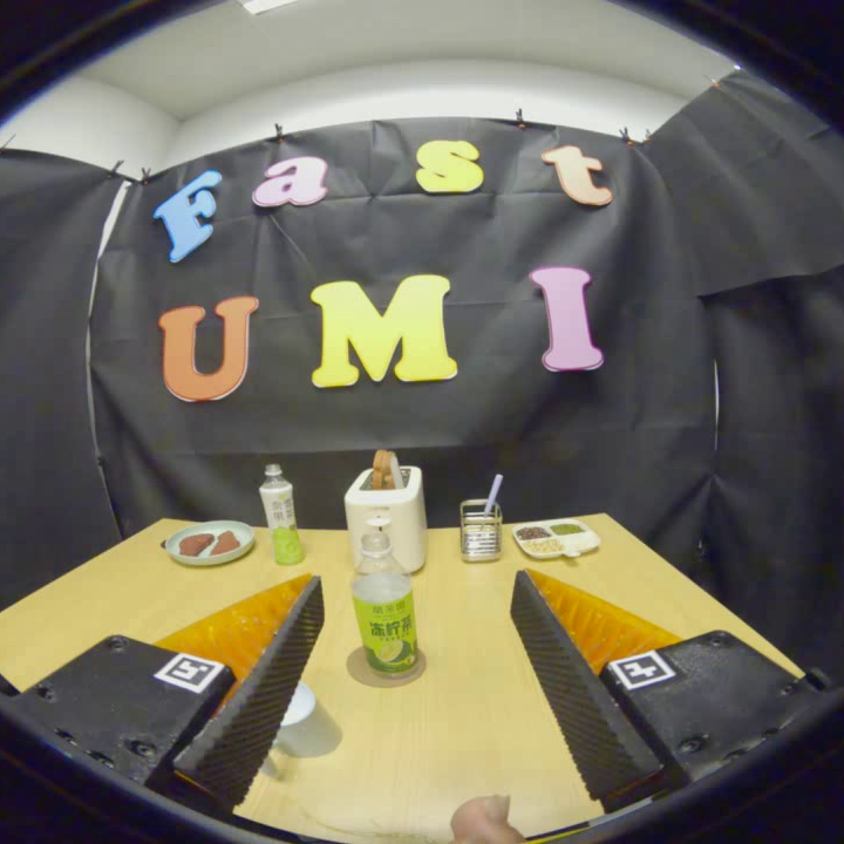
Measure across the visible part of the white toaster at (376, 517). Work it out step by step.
Actual size ≈ 12.4 cm
Edges: (346, 521), (425, 513)
Apparent size = sqrt((425 - 346)^2 + (521 - 513)^2) = 79 px
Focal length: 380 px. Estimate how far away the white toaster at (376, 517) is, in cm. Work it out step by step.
Distance from the camera = focal length * actual size / apparent size = 380 * 12.4 / 79 = 59.6 cm
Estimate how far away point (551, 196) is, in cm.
76.9
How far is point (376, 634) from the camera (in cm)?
31.6
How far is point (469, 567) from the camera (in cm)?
59.0
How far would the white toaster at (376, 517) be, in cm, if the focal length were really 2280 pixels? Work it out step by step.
Distance from the camera = focal length * actual size / apparent size = 2280 * 12.4 / 79 = 357.9 cm
